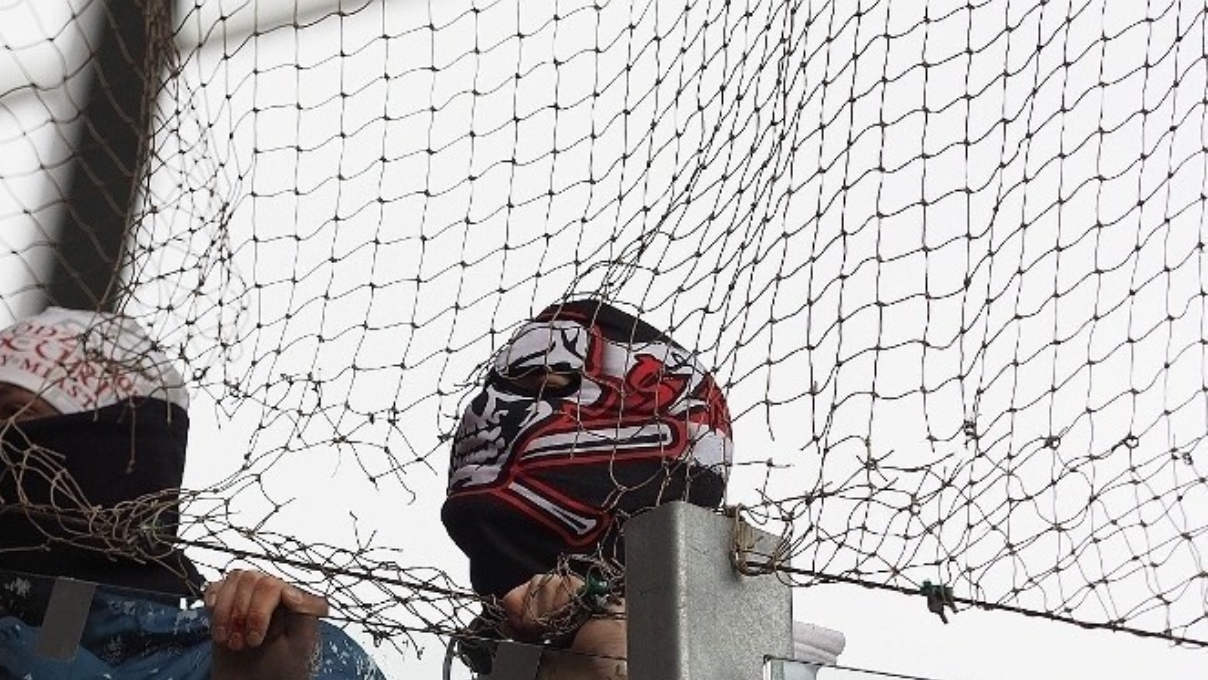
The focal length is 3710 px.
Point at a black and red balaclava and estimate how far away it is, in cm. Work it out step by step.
Position in the image: (582, 442)
Edge pixels: (458, 544), (691, 354)
Apparent span = sqrt((691 - 458)**2 + (544 - 354)**2) = 301 px
Real span ~ 22.2 cm
Distance = focal length * real span / apparent span = 3710 * 22.2 / 301 = 273.6 cm
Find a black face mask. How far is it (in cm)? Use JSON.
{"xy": [71, 498], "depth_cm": 302.3}
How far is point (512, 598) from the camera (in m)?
2.648
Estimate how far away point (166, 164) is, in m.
3.495
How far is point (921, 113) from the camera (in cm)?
292.3
